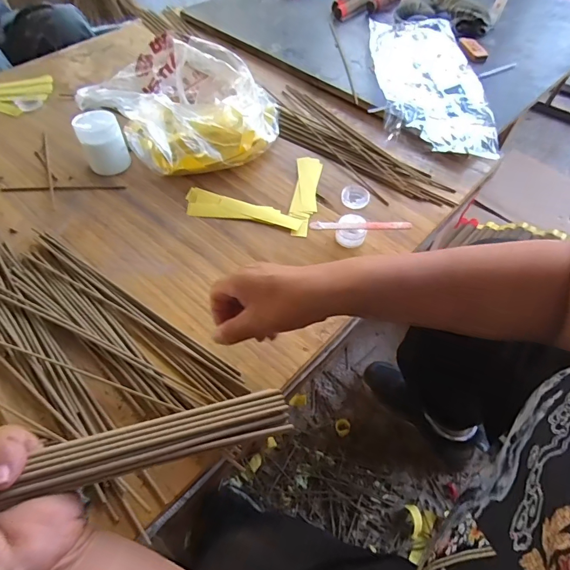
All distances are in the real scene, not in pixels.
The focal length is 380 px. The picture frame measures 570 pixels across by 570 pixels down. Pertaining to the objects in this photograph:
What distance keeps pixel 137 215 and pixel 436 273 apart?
1.238 ft

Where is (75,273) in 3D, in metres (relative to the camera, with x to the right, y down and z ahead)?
(-0.236, -0.012, 0.431)

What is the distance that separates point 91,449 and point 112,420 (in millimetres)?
160

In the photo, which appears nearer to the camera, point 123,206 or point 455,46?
point 123,206

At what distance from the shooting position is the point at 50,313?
1.302 feet

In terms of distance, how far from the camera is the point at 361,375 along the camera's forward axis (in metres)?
0.821

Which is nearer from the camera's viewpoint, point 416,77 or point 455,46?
point 416,77

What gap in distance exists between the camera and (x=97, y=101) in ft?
1.636

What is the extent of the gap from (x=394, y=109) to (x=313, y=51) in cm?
25.0

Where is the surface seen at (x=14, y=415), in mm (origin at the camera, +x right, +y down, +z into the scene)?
(-242, 117, 343)

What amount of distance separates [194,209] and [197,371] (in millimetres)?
226

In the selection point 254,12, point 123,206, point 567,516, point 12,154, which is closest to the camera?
point 567,516

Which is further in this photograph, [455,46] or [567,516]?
[455,46]

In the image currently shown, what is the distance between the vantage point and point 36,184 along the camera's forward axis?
52.1 centimetres

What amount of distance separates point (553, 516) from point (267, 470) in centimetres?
60.5

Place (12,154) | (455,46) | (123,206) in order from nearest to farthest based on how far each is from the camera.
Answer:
(123,206) → (12,154) → (455,46)

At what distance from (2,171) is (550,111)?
1586mm

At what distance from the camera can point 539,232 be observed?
883 mm

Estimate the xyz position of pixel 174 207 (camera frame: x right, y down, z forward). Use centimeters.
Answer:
(-14.7, -10.3, 50.5)

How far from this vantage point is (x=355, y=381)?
818 mm

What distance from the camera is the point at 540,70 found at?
68.8 centimetres

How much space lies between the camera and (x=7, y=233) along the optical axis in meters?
0.469

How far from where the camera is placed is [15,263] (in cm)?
44.1
